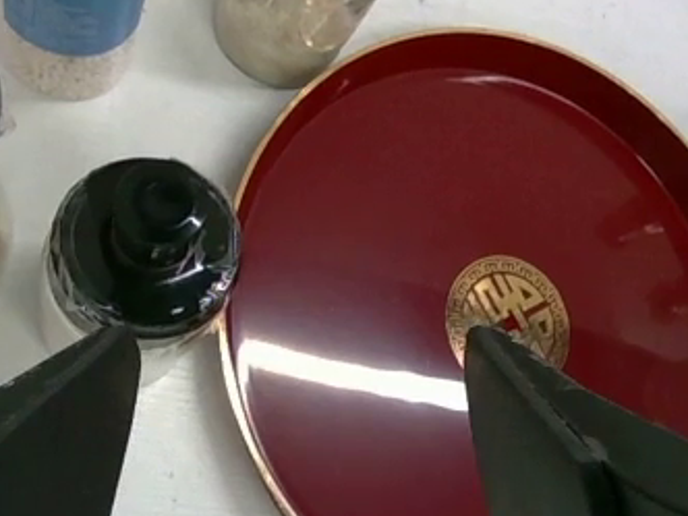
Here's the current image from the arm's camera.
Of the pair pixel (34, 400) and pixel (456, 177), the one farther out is pixel (456, 177).
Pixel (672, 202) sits 464 millimetres from the camera.
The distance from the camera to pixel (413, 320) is 386 millimetres.
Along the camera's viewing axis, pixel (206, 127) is 377 millimetres out.
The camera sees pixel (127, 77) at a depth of 370 millimetres.
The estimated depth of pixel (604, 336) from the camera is 423 millimetres.
